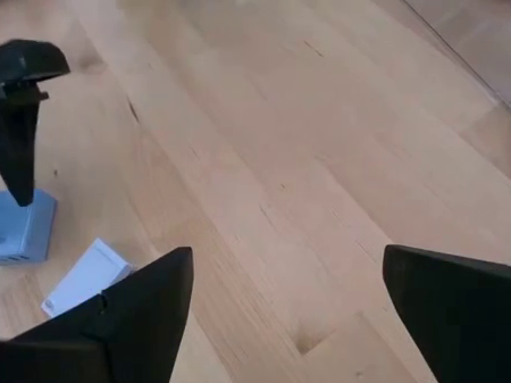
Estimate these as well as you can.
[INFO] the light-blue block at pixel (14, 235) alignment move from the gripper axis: left 19.8 cm / down 6.8 cm
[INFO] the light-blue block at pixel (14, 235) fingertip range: 26.1 cm
